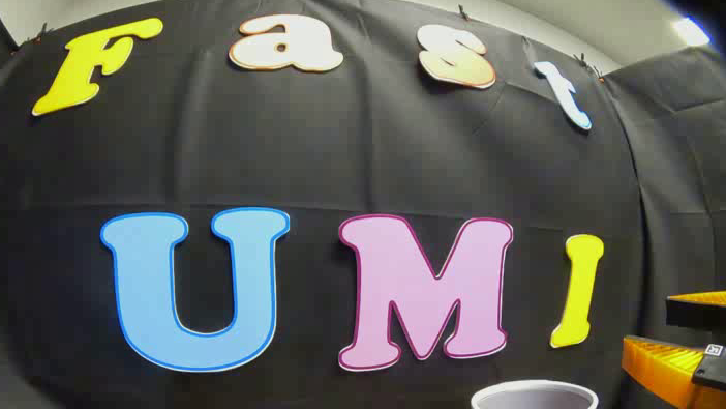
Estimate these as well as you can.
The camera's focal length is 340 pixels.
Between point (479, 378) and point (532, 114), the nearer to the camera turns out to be point (479, 378).
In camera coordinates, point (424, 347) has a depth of 0.48 m.
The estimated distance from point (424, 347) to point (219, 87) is 0.60 m.
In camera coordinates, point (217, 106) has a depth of 0.49 m.
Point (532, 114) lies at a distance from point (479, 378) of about 0.64 m.
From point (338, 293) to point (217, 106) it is 0.39 m.
